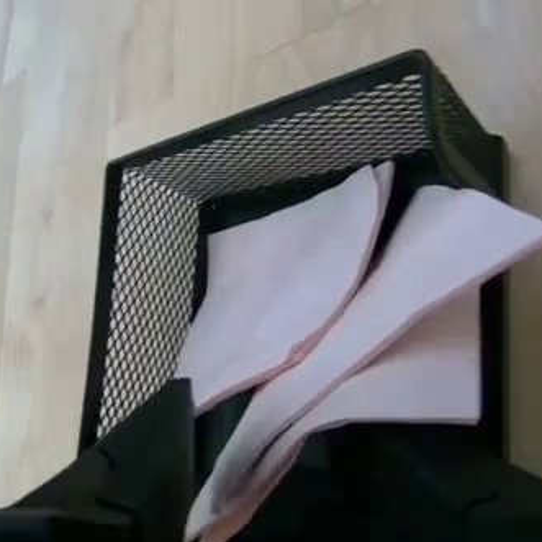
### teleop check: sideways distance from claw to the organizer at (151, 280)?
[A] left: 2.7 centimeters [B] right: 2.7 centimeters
A

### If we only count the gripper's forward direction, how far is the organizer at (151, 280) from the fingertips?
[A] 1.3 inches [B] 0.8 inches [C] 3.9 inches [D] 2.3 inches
D

